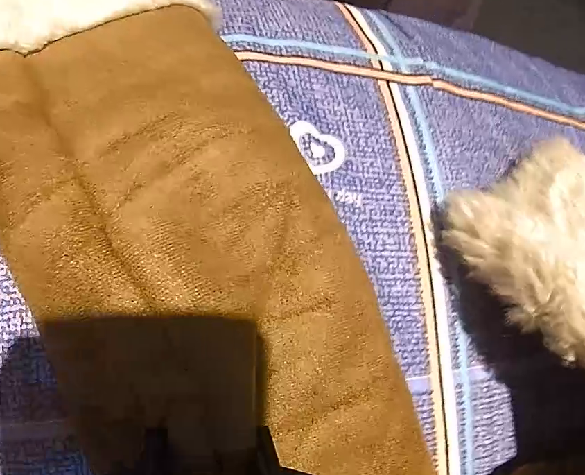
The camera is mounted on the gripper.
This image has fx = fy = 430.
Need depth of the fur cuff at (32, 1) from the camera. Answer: 142 millimeters
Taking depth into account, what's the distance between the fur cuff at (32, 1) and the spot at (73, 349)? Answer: 153 millimeters
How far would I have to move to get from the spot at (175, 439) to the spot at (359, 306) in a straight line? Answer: 76 millimeters
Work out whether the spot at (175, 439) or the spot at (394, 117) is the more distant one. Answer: the spot at (394, 117)
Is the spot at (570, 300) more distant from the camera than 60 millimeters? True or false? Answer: true
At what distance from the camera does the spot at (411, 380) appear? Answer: 166 millimeters
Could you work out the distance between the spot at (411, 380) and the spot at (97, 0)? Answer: 212 millimeters
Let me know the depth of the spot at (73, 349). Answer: 112 millimeters
